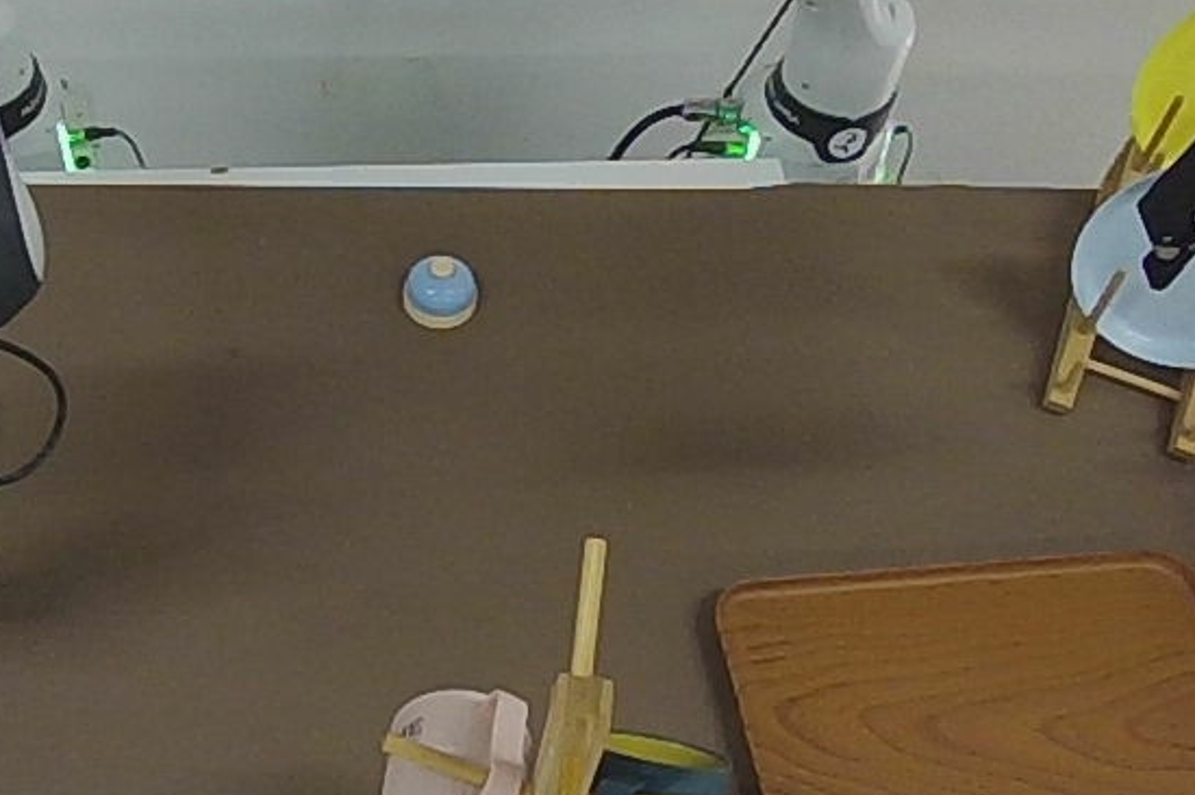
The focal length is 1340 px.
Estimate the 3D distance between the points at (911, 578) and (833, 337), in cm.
23.8
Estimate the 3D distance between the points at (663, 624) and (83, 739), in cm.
42.4
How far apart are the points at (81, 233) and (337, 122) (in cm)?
84.5
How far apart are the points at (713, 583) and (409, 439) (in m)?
0.263
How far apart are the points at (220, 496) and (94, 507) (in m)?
0.097
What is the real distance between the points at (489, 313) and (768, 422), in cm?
25.2
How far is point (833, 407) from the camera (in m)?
1.101
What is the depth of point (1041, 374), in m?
1.117
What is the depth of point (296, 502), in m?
1.041
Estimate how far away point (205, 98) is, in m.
1.939
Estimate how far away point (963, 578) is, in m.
1.001
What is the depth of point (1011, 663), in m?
0.962
